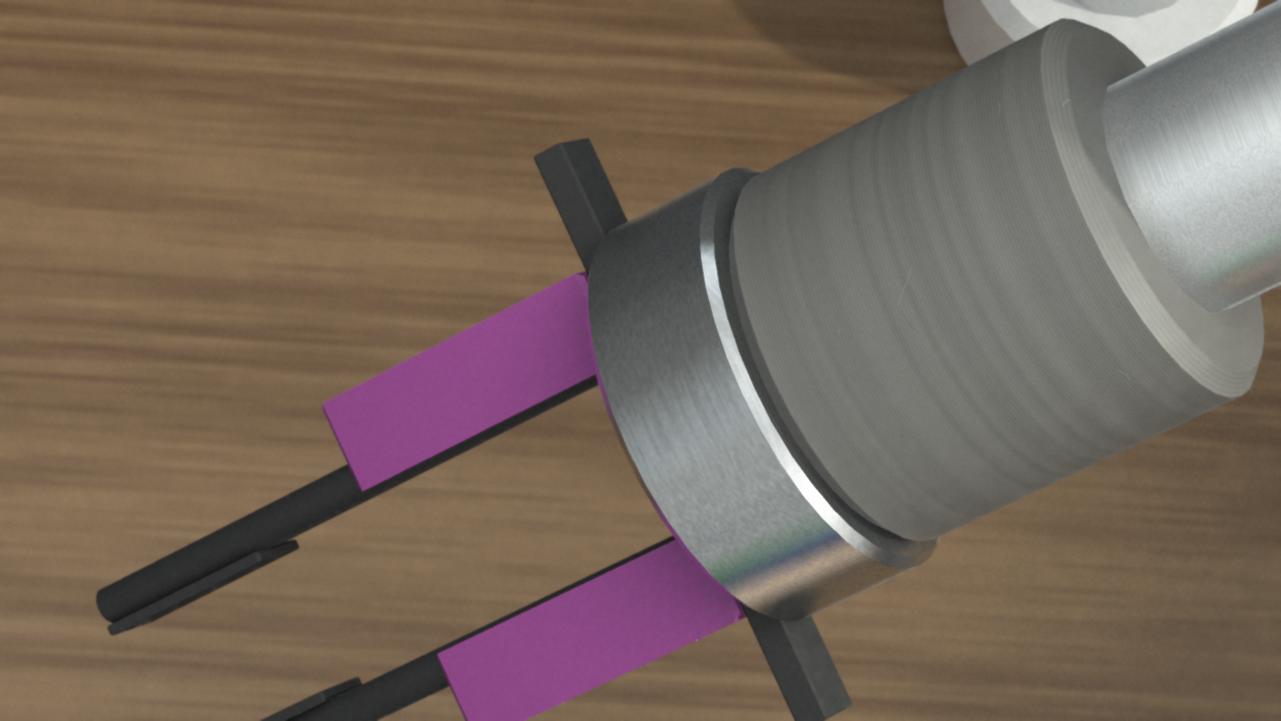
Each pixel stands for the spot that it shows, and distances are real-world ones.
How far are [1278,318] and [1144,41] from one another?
0.234 ft

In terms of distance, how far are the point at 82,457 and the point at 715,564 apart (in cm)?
27.3

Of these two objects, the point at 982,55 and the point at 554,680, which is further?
the point at 982,55

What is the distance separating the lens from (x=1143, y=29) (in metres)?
0.97

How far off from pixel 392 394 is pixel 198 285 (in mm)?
221

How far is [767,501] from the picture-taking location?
2.295 ft

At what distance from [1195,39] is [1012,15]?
0.135 feet

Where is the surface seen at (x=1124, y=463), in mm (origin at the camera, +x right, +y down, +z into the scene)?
(108, 23, 971)

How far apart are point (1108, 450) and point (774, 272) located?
6.1 cm

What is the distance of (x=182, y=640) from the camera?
0.93 metres

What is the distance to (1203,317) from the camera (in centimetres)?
69.0

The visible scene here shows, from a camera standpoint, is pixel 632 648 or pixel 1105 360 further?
pixel 632 648

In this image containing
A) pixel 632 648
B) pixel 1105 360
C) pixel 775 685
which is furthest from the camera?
pixel 775 685

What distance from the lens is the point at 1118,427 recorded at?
69.3cm

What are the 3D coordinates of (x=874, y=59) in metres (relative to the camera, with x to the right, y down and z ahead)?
(0.054, -0.069, 1.003)

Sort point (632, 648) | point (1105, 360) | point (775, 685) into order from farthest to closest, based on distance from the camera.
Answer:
1. point (775, 685)
2. point (632, 648)
3. point (1105, 360)

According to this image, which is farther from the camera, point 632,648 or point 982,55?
point 982,55

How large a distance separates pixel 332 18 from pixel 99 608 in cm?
24.6

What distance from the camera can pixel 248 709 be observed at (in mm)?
928

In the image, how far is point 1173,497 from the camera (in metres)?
0.97

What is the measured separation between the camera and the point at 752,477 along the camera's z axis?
698mm

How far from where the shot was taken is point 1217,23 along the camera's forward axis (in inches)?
38.44

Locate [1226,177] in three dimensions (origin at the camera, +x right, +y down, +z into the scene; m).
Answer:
(0.091, -0.028, 0.676)
